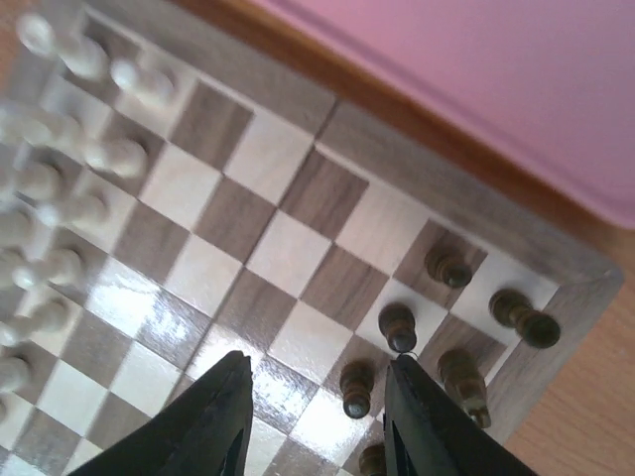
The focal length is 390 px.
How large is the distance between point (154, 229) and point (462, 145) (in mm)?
151

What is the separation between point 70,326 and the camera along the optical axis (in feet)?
0.622

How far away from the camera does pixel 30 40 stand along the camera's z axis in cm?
14.6

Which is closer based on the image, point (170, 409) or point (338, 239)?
point (170, 409)

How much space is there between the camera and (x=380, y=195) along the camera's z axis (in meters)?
0.167

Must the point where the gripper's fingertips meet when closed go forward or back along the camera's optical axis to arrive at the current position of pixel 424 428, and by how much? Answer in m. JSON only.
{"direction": "back", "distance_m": 0.033}

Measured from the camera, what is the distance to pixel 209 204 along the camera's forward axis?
0.575ft

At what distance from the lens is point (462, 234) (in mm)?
166

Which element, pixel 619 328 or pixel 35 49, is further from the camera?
pixel 619 328

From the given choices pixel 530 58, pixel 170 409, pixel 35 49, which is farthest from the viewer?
pixel 530 58

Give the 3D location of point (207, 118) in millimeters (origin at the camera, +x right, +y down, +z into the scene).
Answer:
(-49, -53, 171)

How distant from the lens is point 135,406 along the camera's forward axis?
190mm

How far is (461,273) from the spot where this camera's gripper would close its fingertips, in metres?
0.072

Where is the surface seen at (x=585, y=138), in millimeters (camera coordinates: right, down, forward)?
(124, -46, 177)

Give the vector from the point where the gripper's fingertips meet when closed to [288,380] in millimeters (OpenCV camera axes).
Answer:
(-15, 33, 86)

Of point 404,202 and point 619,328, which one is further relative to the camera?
point 619,328

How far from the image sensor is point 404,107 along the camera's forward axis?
0.186 m

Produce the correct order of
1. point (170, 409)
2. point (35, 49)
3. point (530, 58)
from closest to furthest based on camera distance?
point (170, 409) < point (35, 49) < point (530, 58)

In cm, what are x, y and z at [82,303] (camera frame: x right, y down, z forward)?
(-11.4, 3.2, 18.8)

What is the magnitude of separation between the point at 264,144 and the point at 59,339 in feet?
0.463

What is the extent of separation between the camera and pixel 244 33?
0.190 meters

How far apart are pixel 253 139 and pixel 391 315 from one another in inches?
3.81

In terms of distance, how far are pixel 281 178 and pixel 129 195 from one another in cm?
7.2

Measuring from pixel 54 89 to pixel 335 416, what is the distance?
200mm

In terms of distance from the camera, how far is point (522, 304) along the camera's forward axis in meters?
0.152

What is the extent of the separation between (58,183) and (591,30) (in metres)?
0.253

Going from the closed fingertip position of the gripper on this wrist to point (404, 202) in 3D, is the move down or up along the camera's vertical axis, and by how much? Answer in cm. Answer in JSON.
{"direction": "up", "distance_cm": 4.9}
